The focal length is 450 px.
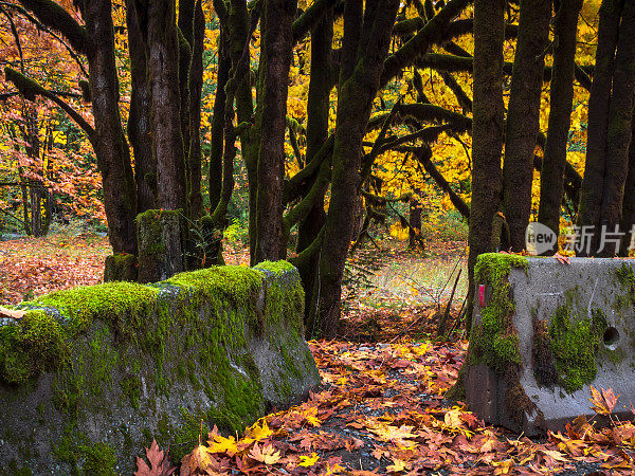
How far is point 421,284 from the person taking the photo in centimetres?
1511

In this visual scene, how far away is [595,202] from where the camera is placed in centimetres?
670

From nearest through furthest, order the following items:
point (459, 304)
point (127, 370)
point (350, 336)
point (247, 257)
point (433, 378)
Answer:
point (127, 370), point (433, 378), point (350, 336), point (459, 304), point (247, 257)

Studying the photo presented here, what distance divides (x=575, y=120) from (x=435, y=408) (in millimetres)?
9748

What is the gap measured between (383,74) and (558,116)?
122 inches

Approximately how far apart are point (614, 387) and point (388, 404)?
1.90 meters

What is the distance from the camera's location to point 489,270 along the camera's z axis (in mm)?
3663

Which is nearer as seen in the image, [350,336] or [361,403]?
[361,403]

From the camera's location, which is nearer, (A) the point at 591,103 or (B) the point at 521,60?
(B) the point at 521,60

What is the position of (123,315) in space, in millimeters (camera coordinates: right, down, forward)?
(-1106, 444, 2630)

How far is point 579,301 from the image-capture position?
3.79 metres

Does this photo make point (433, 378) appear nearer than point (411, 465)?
No

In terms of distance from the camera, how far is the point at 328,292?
296 inches

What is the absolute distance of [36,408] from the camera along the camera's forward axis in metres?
2.09

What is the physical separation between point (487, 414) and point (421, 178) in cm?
962

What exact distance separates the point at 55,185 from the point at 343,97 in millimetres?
10924

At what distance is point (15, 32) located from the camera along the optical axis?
872 cm

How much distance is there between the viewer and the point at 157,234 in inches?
219

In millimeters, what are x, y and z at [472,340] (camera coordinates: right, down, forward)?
(1306, 858, 3744)

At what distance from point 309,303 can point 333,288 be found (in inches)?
27.5

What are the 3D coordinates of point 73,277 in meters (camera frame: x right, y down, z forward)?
(-7.05, 1.15, 13.41)

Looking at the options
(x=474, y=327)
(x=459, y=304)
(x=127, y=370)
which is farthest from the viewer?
(x=459, y=304)

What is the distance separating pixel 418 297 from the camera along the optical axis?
13.7 meters
